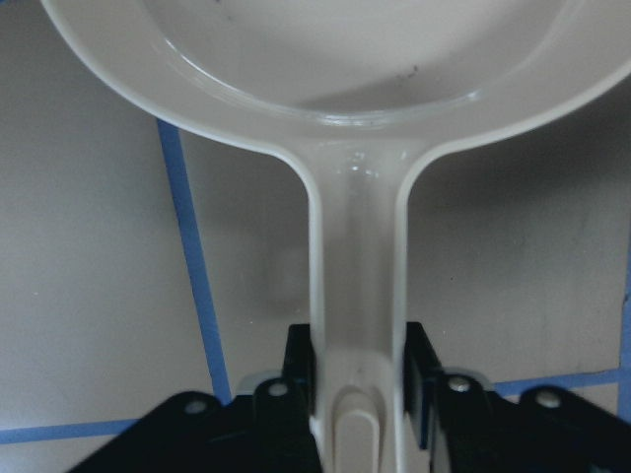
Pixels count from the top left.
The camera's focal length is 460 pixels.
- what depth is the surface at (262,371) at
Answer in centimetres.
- 25.6cm
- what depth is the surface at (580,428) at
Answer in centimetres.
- 9.3cm
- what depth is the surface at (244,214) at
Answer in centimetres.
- 23.2cm
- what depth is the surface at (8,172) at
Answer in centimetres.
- 22.6cm
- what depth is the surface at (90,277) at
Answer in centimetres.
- 24.1cm
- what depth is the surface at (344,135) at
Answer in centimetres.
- 16.3cm
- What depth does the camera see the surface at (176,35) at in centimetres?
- 17.9cm
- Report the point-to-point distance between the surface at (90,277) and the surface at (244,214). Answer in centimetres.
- 8.9cm
